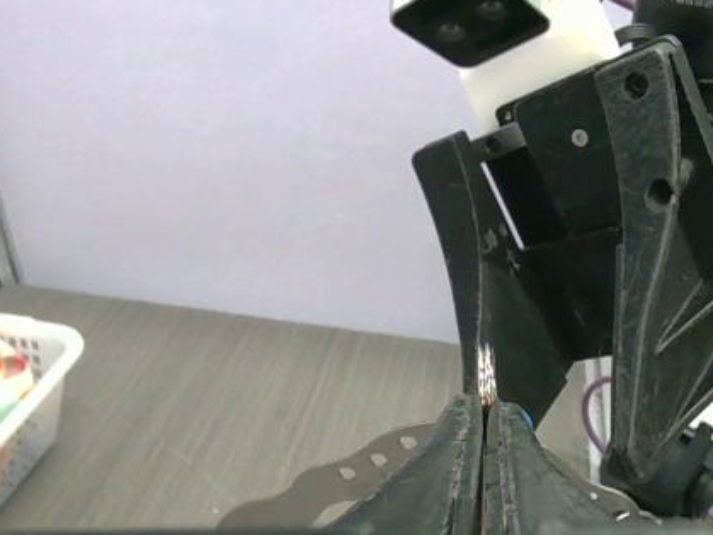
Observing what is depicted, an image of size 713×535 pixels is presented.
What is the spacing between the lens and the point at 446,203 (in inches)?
10.22

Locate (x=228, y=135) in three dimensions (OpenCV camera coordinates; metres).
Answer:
(-0.133, -0.141, 0.851)

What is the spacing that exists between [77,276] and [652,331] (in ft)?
2.950

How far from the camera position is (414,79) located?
0.770 metres

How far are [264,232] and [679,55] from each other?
0.720 metres

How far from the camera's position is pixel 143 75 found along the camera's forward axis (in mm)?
843

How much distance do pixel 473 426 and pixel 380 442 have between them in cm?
61.9

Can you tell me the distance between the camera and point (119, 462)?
0.712m

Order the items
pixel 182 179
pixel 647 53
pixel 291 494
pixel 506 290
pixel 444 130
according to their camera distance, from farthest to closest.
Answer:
pixel 182 179
pixel 444 130
pixel 291 494
pixel 506 290
pixel 647 53

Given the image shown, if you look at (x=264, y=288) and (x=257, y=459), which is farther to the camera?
(x=264, y=288)

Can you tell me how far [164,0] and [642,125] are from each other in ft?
2.261

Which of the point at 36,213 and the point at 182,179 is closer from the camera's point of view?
the point at 182,179

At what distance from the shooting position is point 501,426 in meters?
0.120

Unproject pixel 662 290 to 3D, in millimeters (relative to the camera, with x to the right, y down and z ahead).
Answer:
(88, 6, 200)

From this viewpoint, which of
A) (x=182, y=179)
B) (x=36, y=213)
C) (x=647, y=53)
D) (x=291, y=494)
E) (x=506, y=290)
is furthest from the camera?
(x=36, y=213)

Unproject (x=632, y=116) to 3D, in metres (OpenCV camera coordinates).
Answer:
(0.080, -0.044, 0.207)

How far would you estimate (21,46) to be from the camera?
862 millimetres

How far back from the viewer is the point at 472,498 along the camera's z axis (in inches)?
3.60

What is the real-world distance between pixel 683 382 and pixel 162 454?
604mm

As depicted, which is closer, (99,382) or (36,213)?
(99,382)

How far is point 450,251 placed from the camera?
0.260 m

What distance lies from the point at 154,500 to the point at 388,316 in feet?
1.147

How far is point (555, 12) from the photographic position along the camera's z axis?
239mm
